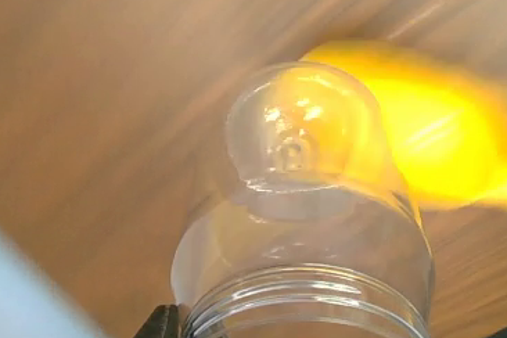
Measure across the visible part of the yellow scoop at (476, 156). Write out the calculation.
True span ≈ 6.7 cm
Edge pixels: (459, 205), (502, 88)
Span in the image = √((502 - 459)² + (205 - 88)²) = 125 px
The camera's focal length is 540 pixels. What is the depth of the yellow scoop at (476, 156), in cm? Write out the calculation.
Depth = focal length × true span / span in the image = 540 × 6.7 / 125 = 28.9 cm
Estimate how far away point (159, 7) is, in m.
0.298
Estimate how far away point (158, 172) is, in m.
0.346
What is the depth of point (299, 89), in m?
0.215
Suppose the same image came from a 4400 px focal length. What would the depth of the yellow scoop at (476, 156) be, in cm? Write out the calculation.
Depth = focal length × true span / span in the image = 4400 × 6.7 / 125 = 235.8 cm
